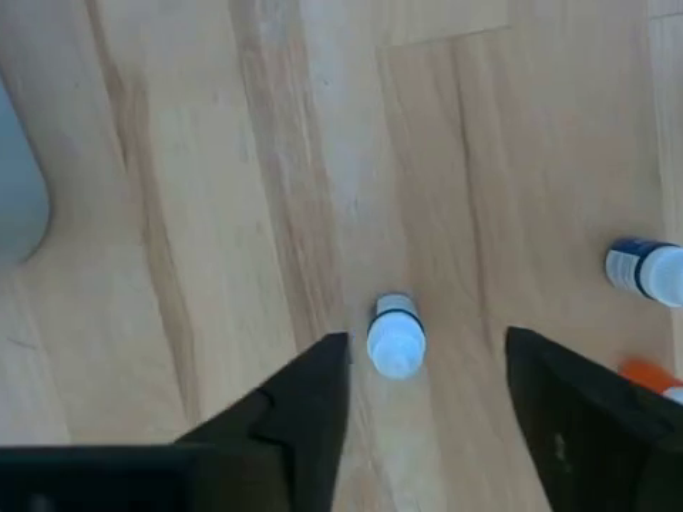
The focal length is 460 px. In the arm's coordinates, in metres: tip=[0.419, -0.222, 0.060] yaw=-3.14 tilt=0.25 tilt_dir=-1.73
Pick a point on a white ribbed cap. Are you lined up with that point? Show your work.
White ribbed cap: pixel (396, 340)
Where the gripper would land: (416, 322)
Error right in the image ≈ -0.006 m
Error up in the image ≈ -0.004 m
Image right, in the arm's axes = (cos(yaw), sin(yaw)) = (cos(-3.14), sin(-3.14)) = (-1.000, -0.002)
Image up, in the arm's axes = (-sin(yaw), cos(yaw)) = (0.002, -1.000)
Move = error right × image right + error up × image up = -0.006 × (-1.000, -0.002) + (-0.004) × (0.002, -1.000) = (0.006, 0.004) m
Target = tip + move = (0.419, -0.222) + (0.006, 0.004) = (0.425, -0.218) m
Length of the move = √(0.006² + 0.004²) = 0.007 m
Lined up (within 0.02 m)? 0.007 < 0.02, so yes
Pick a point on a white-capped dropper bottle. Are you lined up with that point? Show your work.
White-capped dropper bottle: pixel (655, 269)
Where the gripper would land: (416, 322)
Error right in the image ≈ 0.070 m
Error up in the image ≈ 0.014 m
Image right, in the arm's axes = (cos(yaw), sin(yaw)) = (cos(-3.14), sin(-3.14)) = (-1.000, -0.002)
Image up, in the arm's axes = (-sin(yaw), cos(yaw)) = (0.002, -1.000)
Move = error right × image right + error up × image up = 0.070 × (-1.000, -0.002) + 0.014 × (0.002, -1.000) = (-0.070, -0.014) m
Target = tip + move = (0.419, -0.222) + (-0.070, -0.014) = (0.349, -0.236) m
Length of the move = √((-0.070)² + (-0.014)²) = 0.071 m
Lined up (within 0.02 m)? 0.071 ≥ 0.02, so no
